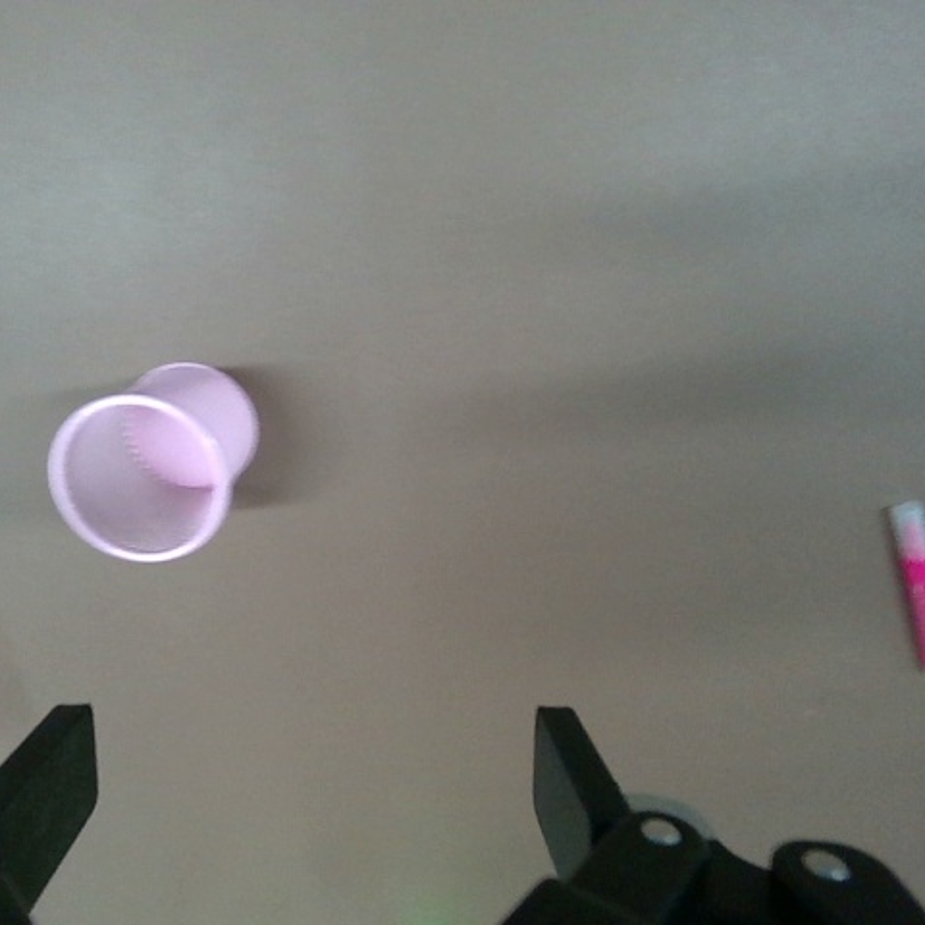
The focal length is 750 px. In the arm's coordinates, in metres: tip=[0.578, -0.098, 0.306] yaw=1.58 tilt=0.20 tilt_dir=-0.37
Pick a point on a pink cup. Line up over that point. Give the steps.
Pink cup: pixel (149, 461)
Where the gripper would land: (382, 436)
Error right in the picture ≈ -0.143 m
Error up in the picture ≈ -0.012 m
Picture right, in the arm's axes = (cos(yaw), sin(yaw)) = (cos(1.58), sin(1.58)) = (-0.009, 1.000)
Picture up, in the arm's axes = (-sin(yaw), cos(yaw)) = (-1.000, -0.009)
Move = error right × picture right + error up × picture up = -0.143 × (-0.009, 1.000) + (-0.012) × (-1.000, -0.009) = (0.013, -0.143) m
New position = tip + move = (0.578, -0.098) + (0.013, -0.143) = (0.591, -0.241) m
Distance to move = √(0.013² + (-0.143)²) = 0.144 m
Lined up before the move (within 0.02 m)? 0.144 ≥ 0.02, so no
